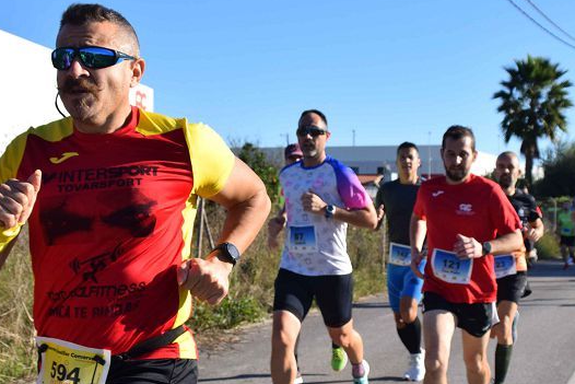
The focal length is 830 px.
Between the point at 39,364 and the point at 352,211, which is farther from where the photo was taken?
the point at 352,211

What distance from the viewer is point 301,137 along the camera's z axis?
19.4ft

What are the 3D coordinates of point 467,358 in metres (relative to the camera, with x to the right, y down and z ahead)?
(1.14, 1.05, 5.10)

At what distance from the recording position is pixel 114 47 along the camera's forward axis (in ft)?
8.84

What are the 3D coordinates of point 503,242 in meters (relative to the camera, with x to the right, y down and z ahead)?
(1.39, 0.32, 5.22)

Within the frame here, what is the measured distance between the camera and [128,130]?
2.77 m

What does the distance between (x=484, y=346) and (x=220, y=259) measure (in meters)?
2.85

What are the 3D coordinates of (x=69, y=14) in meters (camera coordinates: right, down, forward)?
(-0.70, -0.57, 2.77)

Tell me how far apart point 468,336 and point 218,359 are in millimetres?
3779

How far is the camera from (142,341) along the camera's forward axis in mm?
2580

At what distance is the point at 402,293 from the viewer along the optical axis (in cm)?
718

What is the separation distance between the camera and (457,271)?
16.6 ft

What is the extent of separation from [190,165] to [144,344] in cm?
60

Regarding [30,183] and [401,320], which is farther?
[401,320]

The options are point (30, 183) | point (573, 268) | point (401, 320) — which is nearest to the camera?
point (30, 183)

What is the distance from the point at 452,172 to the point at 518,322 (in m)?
6.79

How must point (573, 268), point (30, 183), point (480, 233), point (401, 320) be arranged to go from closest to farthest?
point (30, 183), point (480, 233), point (401, 320), point (573, 268)

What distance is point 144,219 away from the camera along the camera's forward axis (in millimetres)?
2627

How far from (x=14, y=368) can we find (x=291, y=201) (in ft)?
10.1

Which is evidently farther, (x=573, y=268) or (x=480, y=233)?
(x=573, y=268)

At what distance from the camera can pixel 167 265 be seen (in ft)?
8.78

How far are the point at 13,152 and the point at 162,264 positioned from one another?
627mm

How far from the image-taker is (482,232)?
17.4 ft
